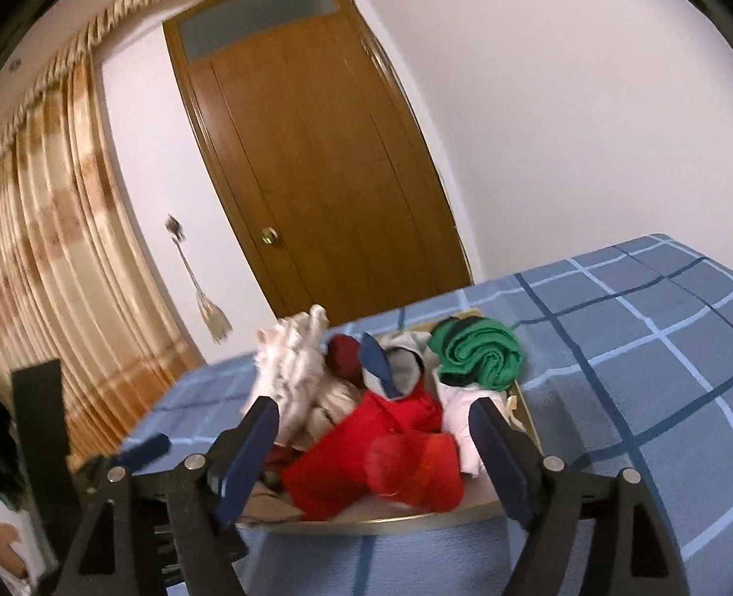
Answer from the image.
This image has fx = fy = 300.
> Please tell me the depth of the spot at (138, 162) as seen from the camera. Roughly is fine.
About 97 cm from the camera.
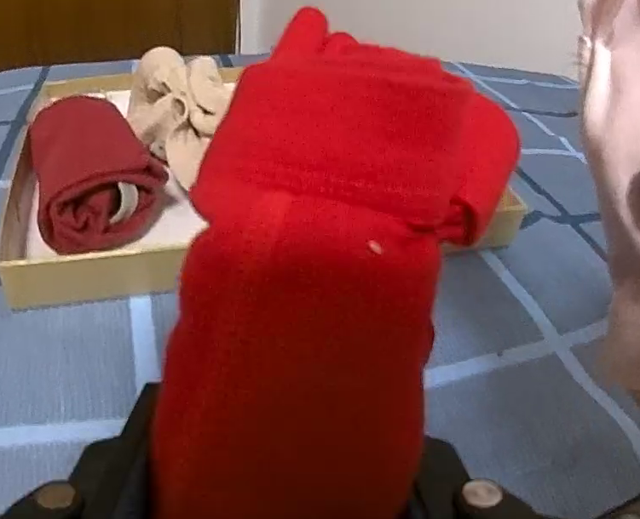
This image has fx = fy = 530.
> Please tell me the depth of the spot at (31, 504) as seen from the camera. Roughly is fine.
About 7 cm from the camera.
